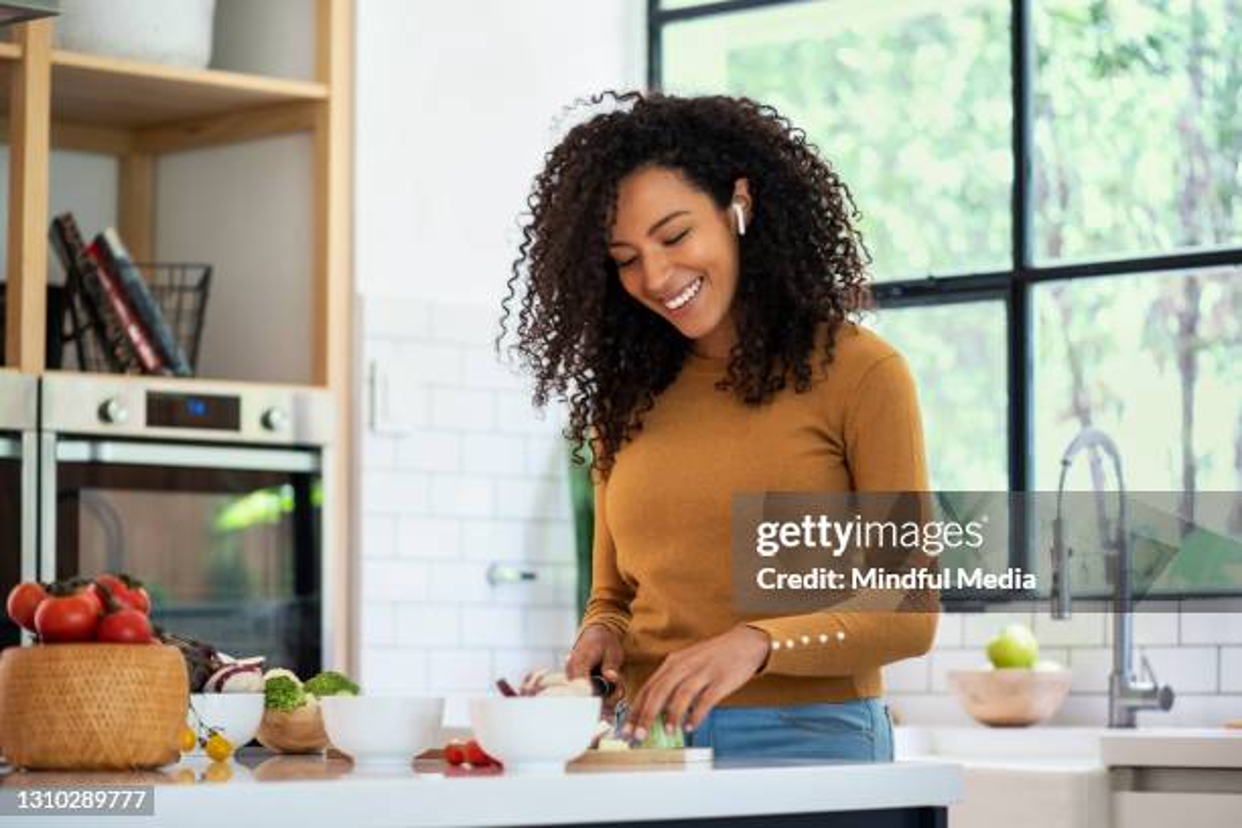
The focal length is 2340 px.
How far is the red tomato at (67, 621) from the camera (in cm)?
212.5
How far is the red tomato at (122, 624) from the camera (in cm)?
214.3
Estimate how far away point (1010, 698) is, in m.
4.715
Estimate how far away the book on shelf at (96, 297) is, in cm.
477.3
